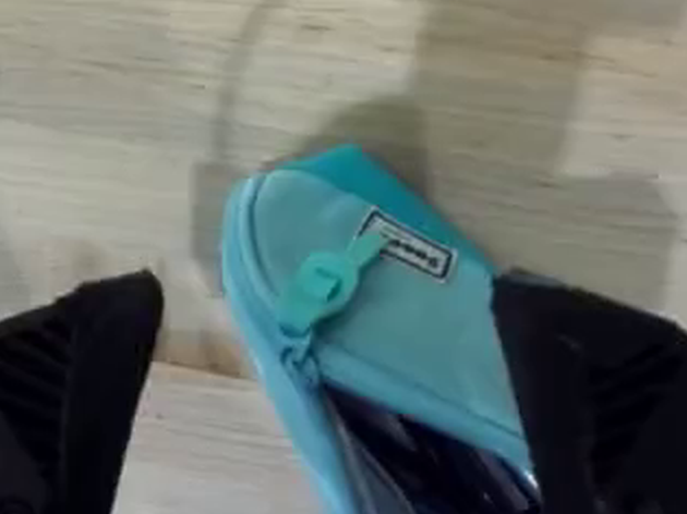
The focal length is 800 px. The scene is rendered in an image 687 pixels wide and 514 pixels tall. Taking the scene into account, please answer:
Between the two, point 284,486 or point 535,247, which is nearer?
point 535,247

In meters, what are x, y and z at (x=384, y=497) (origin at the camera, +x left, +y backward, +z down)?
(-0.013, -0.249, 0.075)

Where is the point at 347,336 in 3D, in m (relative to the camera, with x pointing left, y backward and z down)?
(-0.001, -0.232, 0.023)

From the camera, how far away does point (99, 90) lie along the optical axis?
1.023 feet

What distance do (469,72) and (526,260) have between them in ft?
0.246

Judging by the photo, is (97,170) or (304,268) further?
(97,170)

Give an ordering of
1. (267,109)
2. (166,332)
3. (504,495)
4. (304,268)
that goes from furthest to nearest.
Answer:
(166,332) > (267,109) > (504,495) > (304,268)

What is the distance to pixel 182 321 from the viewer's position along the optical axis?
0.331 meters

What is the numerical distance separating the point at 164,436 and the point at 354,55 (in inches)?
7.08

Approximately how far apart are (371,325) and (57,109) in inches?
6.51

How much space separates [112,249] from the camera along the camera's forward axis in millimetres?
327

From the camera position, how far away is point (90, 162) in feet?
1.047

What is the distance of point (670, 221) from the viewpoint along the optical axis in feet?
0.986

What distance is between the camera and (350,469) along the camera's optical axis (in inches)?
9.29

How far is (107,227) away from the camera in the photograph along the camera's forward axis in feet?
1.066

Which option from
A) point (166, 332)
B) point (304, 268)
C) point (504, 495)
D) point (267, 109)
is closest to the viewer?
point (304, 268)

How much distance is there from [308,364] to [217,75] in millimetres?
135

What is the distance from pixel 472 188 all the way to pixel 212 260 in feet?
0.352

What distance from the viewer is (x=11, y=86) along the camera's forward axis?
315 millimetres

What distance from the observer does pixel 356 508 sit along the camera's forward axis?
0.779ft

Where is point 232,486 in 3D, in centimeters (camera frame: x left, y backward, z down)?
(4.8, -34.6, 10.0)

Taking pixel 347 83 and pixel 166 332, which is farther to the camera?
pixel 166 332

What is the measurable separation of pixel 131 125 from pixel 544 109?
0.159m
